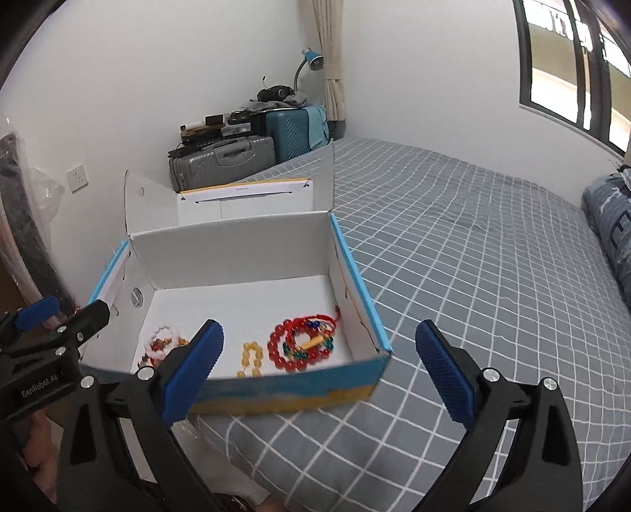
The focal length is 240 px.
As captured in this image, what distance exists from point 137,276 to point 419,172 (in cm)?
101.7

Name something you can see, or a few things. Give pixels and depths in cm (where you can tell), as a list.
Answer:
- small yellow bead bracelet [250, 358]
- grey checked bed [473, 244]: 52.5 cm
- folded blue quilt [611, 220]

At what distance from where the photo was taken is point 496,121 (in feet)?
2.62

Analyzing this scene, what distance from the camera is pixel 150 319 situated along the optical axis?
12.55 inches

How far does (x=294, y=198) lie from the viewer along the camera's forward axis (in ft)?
1.85

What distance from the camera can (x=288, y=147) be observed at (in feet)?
3.56

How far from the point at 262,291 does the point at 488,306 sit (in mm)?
391

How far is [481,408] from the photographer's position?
0.05 meters

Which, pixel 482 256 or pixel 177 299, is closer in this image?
pixel 177 299

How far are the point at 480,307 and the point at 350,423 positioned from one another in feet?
0.95

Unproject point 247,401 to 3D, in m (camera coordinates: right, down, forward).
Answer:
(-0.071, 0.136, 0.192)

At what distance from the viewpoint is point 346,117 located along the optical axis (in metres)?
1.27

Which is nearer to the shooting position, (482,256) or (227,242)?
(227,242)

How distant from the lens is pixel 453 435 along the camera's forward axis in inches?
7.37

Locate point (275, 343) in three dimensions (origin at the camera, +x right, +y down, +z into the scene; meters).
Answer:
(-0.062, 0.113, 0.297)

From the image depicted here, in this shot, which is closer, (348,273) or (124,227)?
(348,273)

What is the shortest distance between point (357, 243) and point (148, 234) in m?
0.40

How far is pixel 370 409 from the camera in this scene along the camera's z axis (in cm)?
23.1
